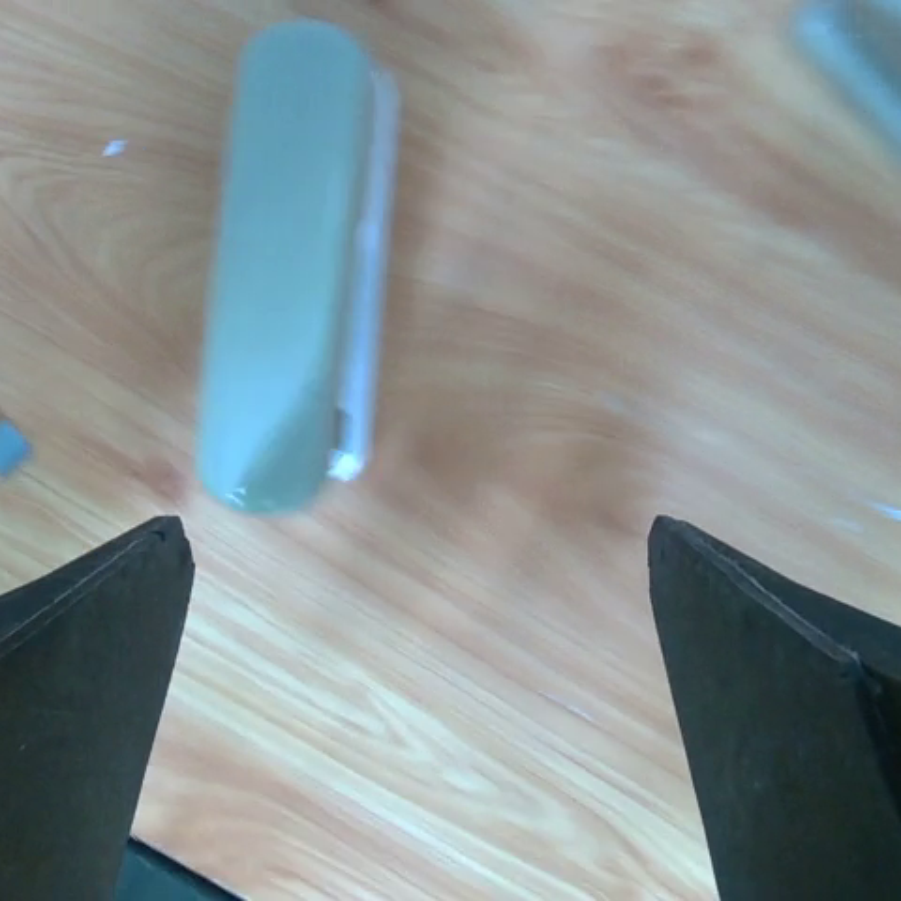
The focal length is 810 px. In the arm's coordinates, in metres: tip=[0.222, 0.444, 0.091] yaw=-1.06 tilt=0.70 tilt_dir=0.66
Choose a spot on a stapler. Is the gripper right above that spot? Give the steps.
Stapler: at (314, 121)
Where the gripper would land: (434, 463)
Error right in the image ≈ -0.019 m
Error up in the image ≈ 0.081 m
Image right, in the arm's axes = (cos(yaw), sin(yaw)) = (cos(-1.06), sin(-1.06)) = (0.489, -0.872)
Image up, in the arm's axes = (-sin(yaw), cos(yaw)) = (0.872, 0.489)
Move = error right · image right + error up · image up = -0.019 · (0.489, -0.872) + 0.081 · (0.872, 0.489) = (0.061, 0.056) m
Target = tip + move = (0.222, 0.444) + (0.061, 0.056) = (0.283, 0.500) m
Length of the move = √(0.061² + 0.056²) = 0.083 m
Lined up (within 0.02 m)? 0.083 ≥ 0.02, so no
